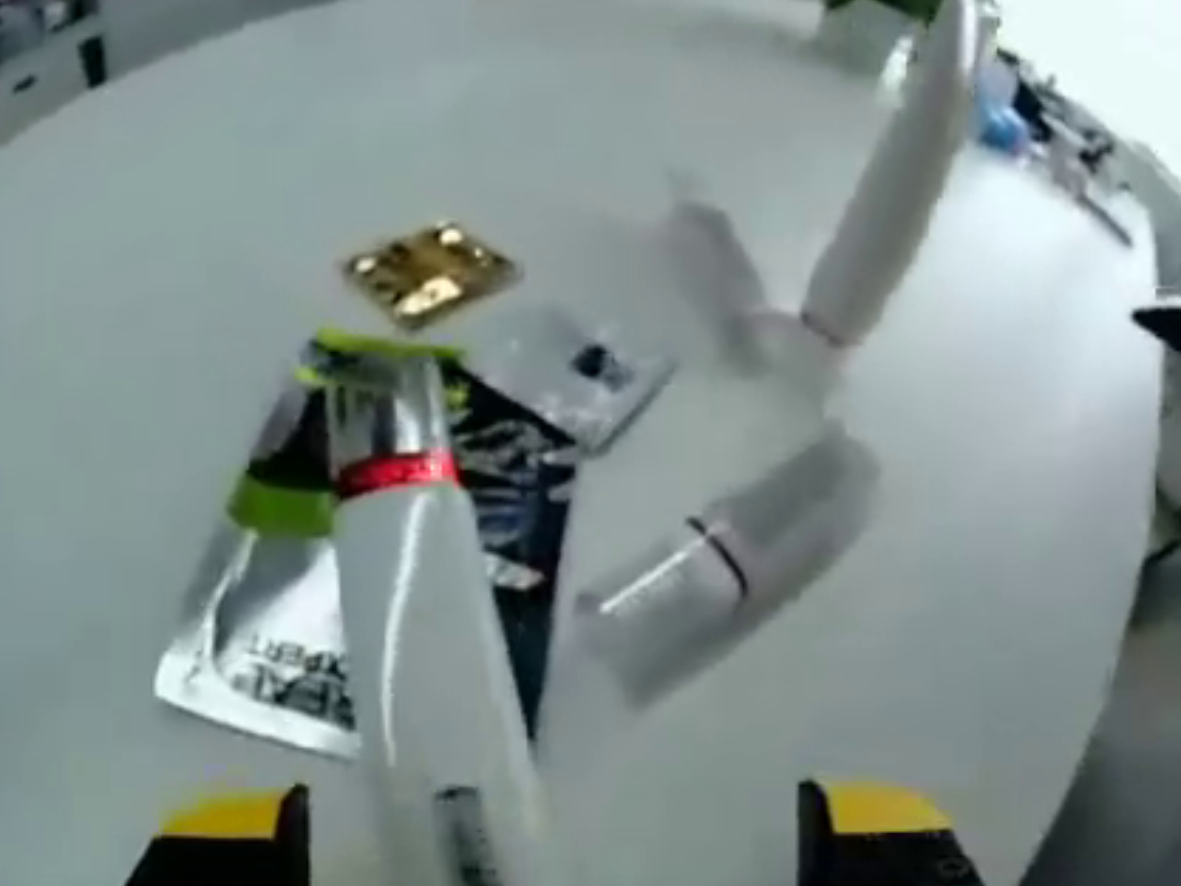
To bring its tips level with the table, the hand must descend 41 mm.
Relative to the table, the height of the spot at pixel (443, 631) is 40 mm.
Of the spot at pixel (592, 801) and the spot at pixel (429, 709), the spot at pixel (592, 801) is lower.
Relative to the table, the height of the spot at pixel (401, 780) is 40 mm.
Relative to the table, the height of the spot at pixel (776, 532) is 28 mm.
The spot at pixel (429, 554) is 41 mm above the table.
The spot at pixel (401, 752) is 40 mm above the table.
